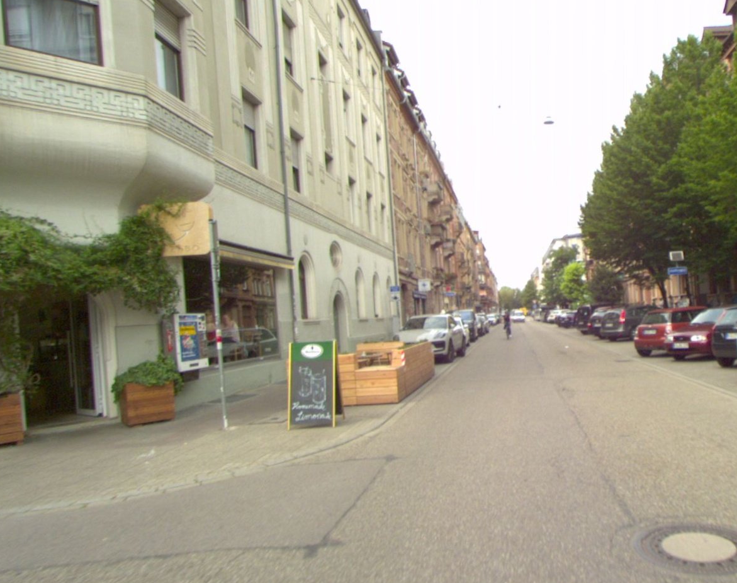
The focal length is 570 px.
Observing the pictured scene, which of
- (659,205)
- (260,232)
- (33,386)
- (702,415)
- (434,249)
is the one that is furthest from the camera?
(434,249)

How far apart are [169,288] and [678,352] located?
1147 centimetres

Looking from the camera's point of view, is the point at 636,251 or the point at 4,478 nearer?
the point at 4,478

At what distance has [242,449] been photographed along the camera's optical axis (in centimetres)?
849

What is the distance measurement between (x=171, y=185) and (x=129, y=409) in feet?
12.2

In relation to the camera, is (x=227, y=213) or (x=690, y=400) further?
(x=227, y=213)

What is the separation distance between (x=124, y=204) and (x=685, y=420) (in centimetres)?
932

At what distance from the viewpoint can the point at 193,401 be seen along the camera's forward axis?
12009 mm

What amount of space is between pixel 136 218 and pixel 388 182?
22095 millimetres

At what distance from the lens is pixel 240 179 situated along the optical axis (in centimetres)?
1484

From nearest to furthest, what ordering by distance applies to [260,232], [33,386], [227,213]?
[33,386] < [227,213] < [260,232]

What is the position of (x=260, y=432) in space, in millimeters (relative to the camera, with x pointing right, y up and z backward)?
(-1494, -2187, -9544)

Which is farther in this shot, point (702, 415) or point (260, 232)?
point (260, 232)

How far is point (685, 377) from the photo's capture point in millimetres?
11440

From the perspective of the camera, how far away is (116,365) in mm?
10884

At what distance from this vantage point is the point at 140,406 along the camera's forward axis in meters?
10.3

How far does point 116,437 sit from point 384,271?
19601 mm

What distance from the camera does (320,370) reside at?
8.78 metres

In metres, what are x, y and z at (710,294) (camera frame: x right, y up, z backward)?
(23.30, -0.13, -34.52)

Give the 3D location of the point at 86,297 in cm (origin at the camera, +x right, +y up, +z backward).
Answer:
(-394, -11, -998)

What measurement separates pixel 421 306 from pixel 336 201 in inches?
729

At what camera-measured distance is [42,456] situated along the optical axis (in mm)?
9462

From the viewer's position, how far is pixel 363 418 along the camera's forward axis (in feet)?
32.3
